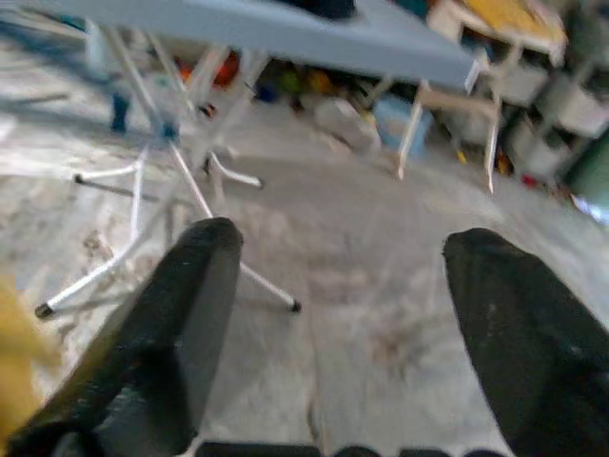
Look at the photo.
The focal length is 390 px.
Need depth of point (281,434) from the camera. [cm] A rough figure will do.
Approximately 78 cm.
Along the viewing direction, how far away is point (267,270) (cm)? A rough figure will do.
Approximately 108 cm.
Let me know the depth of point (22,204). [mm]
Approximately 1025 mm.
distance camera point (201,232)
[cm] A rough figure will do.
Approximately 8 cm.
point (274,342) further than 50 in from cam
No.
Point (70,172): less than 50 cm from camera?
No.
